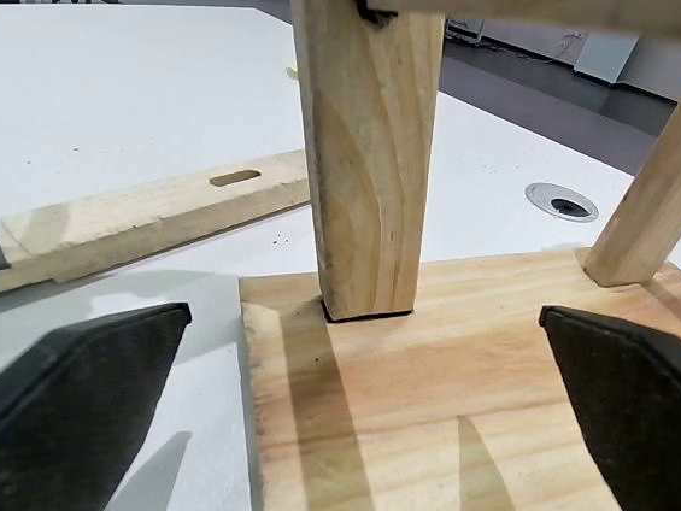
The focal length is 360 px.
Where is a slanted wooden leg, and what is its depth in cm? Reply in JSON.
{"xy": [367, 76], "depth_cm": 10.0}
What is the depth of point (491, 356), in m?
0.145
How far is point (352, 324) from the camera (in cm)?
14.8
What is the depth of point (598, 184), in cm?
33.4
